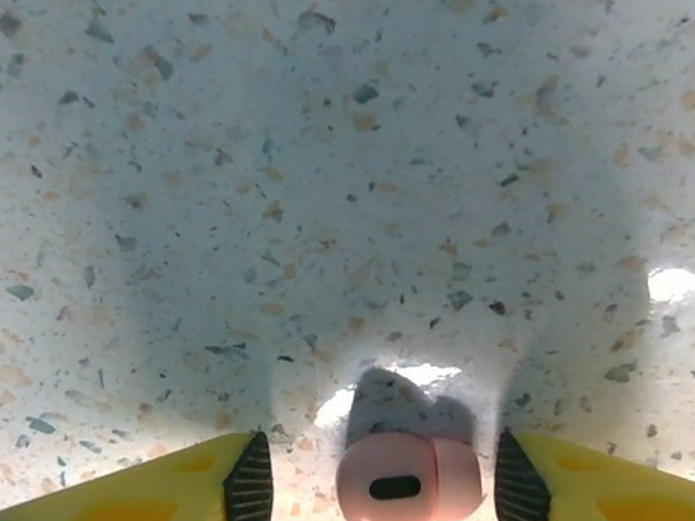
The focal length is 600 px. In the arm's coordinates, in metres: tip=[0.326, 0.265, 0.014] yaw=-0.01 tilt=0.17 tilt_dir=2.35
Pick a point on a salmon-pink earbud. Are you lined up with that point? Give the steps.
Salmon-pink earbud: at (406, 479)
Going straight down, the gripper lands at: (383, 464)
Offset right in the picture ≈ 0.004 m
Offset up in the picture ≈ 0.003 m
Picture right, in the arm's axes = (cos(yaw), sin(yaw)) = (cos(-0.01), sin(-0.01)) = (1.000, -0.010)
Picture up, in the arm's axes = (-sin(yaw), cos(yaw)) = (0.010, 1.000)
Move = offset right × picture right + offset up × picture up = 0.004 × (1.000, -0.010) + 0.003 × (0.010, 1.000) = (0.004, 0.003) m
Goal = tip + move = (0.326, 0.265) + (0.004, 0.003) = (0.330, 0.268) m
Distance to move = √(0.004² + 0.003²) = 0.005 m
Lined up (within 0.02 m)? 0.005 < 0.02, so yes
